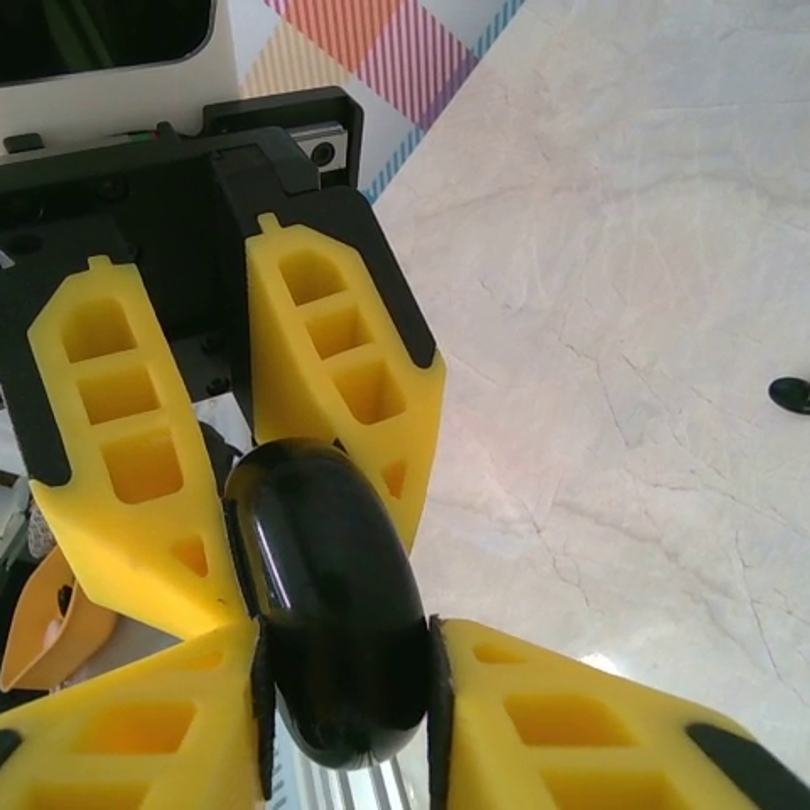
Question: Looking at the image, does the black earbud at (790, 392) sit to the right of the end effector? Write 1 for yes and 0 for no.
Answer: 1

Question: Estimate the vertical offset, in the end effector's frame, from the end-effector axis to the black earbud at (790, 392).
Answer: 4.6 cm down

